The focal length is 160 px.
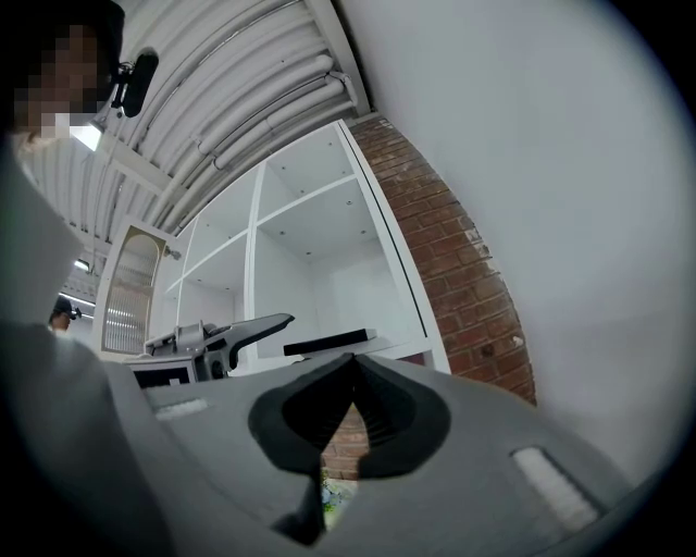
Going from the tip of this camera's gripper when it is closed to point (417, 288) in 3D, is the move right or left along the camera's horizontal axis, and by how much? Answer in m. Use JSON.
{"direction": "right", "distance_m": 0.097}

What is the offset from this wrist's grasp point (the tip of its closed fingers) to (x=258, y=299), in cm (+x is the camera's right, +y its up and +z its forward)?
(-18.1, 0.4, 20.4)

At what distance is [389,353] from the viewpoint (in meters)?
0.20

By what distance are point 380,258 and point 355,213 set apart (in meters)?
0.17

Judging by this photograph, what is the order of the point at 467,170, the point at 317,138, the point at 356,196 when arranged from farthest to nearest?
1. the point at 317,138
2. the point at 467,170
3. the point at 356,196

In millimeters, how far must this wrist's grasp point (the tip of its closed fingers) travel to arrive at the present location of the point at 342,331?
392

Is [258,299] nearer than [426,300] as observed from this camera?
No

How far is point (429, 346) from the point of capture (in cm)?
18.7

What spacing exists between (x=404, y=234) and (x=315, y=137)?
1.505 ft

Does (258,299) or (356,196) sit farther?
(356,196)

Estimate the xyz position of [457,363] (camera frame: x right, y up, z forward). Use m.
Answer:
(0.317, -0.260, 0.403)

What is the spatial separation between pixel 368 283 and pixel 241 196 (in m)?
0.63

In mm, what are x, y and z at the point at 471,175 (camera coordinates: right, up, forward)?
(378, 312, 398)

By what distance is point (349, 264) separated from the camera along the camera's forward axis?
0.53 metres

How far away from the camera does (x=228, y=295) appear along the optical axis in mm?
655

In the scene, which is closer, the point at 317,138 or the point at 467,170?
the point at 467,170

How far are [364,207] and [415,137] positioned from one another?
0.62 meters

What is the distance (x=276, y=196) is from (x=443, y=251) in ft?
1.95

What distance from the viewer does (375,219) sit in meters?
0.27

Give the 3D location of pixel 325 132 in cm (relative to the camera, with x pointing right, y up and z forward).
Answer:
(-8.1, 47.9, 44.5)

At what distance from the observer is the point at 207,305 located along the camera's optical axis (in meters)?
0.54

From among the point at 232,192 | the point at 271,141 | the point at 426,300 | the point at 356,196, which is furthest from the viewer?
the point at 271,141

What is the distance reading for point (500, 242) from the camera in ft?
1.25

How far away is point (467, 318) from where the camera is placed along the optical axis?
1.415ft

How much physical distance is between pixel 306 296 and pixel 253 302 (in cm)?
21.0

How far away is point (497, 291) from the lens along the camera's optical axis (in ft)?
1.37

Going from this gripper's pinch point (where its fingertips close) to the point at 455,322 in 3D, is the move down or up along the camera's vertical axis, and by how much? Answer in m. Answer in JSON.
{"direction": "down", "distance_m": 0.088}
